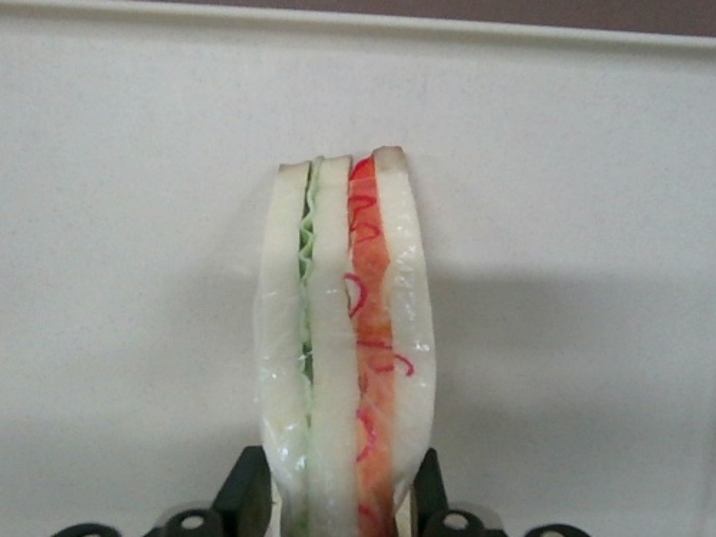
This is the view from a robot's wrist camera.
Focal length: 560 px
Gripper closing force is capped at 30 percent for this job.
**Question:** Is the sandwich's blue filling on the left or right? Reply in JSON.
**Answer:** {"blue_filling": false, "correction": "There is no blue filling; it is green on the left and orange-red on the right."}

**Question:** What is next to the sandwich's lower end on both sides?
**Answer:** Black gripper fingers are next to the sandwich's lower end, one on each side.

**Question:** distance from camera to pixel (63, 300)? I need it in cm. Number only.
**Answer:** 21.2

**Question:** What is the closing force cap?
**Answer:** The closing force is capped at 30 percent.

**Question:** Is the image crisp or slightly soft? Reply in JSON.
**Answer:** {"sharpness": "slightly soft"}

